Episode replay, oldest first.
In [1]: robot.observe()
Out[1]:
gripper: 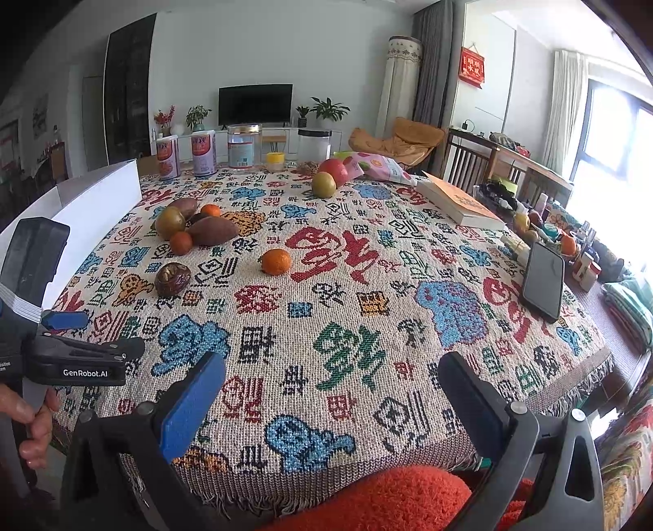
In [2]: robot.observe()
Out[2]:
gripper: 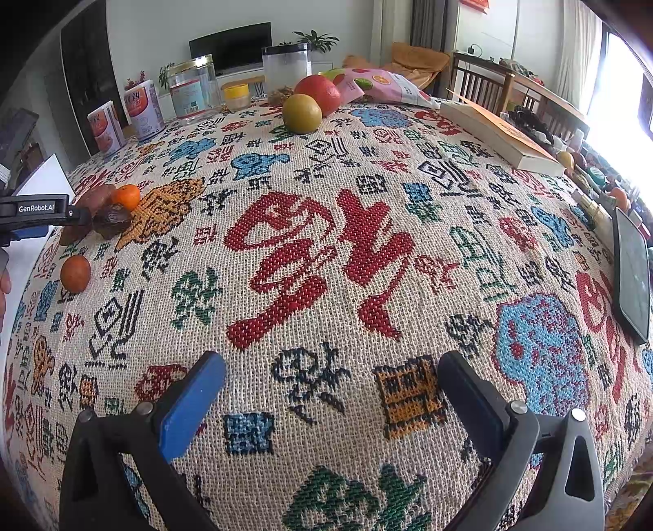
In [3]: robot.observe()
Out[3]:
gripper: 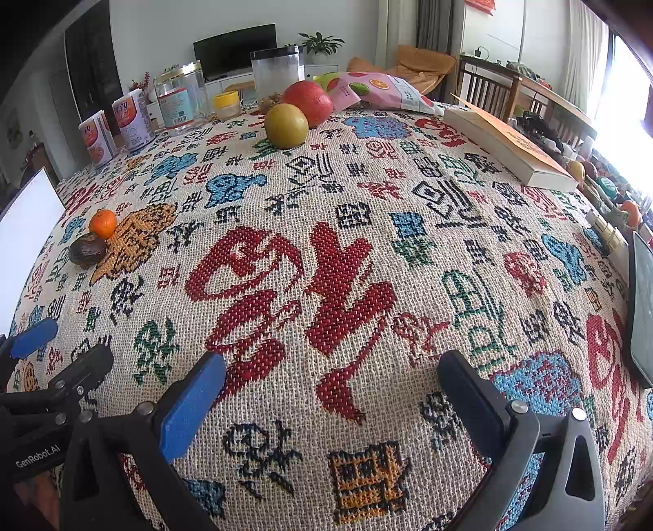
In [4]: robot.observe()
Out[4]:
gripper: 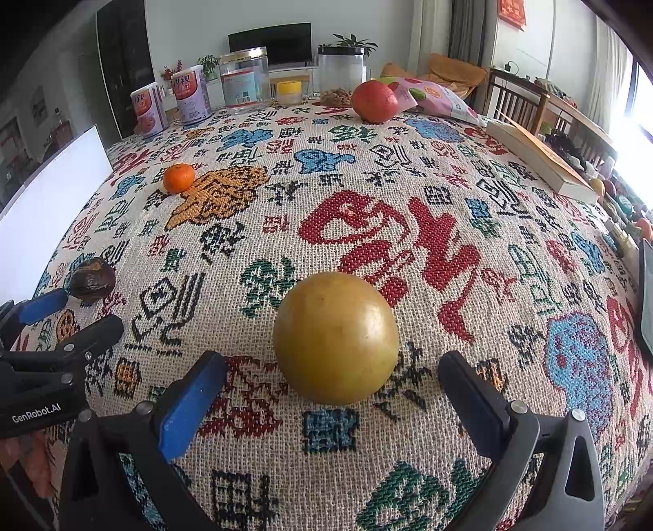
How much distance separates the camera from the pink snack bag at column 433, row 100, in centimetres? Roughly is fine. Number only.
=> 32
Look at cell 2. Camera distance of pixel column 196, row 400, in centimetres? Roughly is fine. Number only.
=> 8
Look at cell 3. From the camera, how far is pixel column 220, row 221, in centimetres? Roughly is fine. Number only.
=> 16
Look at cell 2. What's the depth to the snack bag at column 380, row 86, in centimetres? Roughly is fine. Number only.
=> 32
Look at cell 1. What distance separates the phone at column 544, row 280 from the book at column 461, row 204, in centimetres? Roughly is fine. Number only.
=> 23
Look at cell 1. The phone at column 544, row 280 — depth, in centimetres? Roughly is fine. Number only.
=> 29
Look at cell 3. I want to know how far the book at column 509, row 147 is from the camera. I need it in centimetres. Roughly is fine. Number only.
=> 22
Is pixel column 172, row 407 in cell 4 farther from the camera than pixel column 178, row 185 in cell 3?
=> no
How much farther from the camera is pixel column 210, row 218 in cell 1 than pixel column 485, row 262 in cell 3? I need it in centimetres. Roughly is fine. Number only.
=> 15
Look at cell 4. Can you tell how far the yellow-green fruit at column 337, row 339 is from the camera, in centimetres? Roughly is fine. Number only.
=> 8
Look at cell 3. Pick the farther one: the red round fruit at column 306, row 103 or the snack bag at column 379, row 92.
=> snack bag
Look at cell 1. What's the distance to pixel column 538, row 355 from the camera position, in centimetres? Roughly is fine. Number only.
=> 21
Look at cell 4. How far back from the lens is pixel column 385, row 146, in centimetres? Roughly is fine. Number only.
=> 24
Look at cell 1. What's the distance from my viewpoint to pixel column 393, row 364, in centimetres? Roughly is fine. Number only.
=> 20
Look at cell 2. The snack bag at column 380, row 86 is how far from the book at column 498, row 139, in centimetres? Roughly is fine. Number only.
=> 21
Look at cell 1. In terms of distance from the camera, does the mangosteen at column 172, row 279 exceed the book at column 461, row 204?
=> no
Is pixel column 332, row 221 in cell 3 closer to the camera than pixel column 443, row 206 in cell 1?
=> yes
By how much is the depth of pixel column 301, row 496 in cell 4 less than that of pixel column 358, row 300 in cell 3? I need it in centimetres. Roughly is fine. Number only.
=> 6
